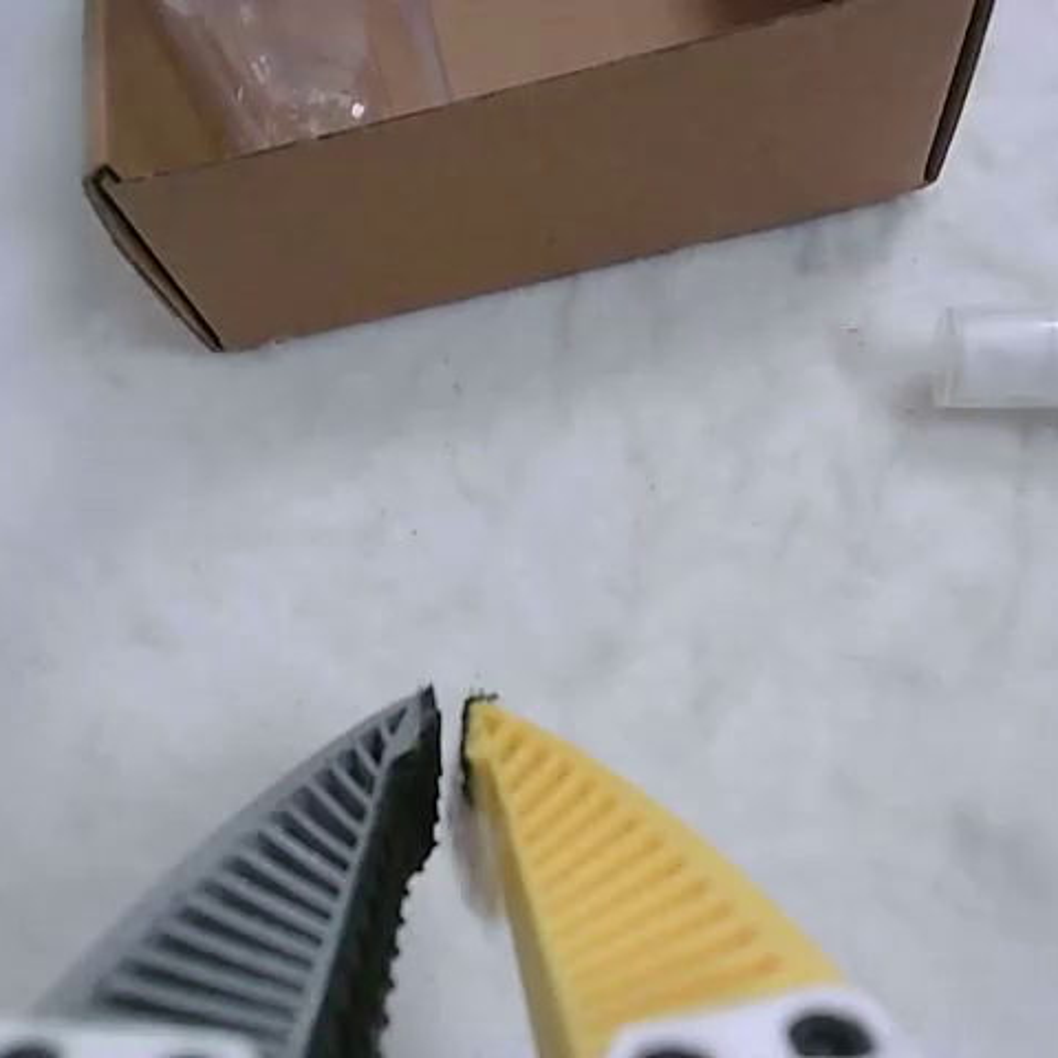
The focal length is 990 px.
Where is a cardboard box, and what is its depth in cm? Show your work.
Location: (549, 199)
Edge pixels: (87, 174), (937, 174)
Span in the image = 937 - 87 = 850 px
True span ≈ 16.3 cm
Depth = focal length × true span / span in the image = 990 × 16.3 / 850 = 19.0 cm
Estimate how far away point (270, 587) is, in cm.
19.4
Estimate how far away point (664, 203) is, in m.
0.197
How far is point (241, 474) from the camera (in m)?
0.206
